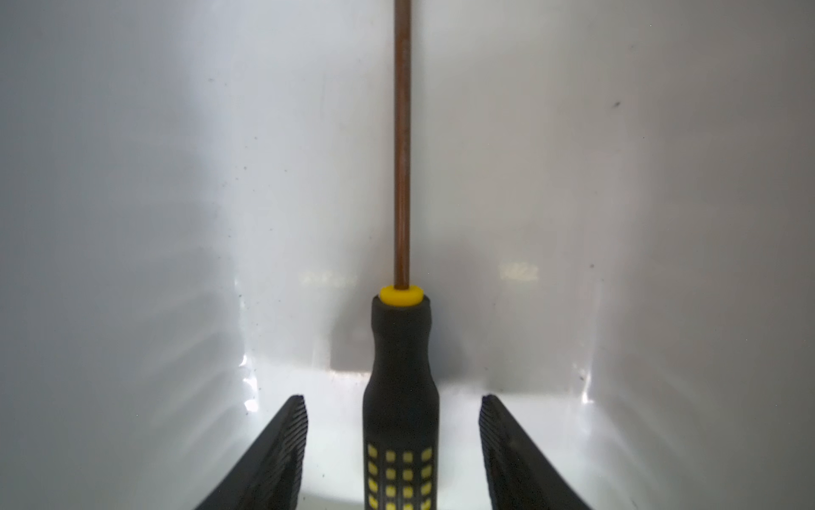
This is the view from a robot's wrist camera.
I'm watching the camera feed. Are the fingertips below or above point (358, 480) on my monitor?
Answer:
Above.
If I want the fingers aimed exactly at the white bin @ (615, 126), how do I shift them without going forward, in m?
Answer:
Right by 0.063 m, then up by 0.080 m.
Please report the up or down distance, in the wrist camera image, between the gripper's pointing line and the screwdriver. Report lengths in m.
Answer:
Up by 0.006 m.
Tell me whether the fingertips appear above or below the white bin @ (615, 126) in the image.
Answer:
Below.
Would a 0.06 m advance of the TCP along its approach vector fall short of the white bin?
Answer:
No.
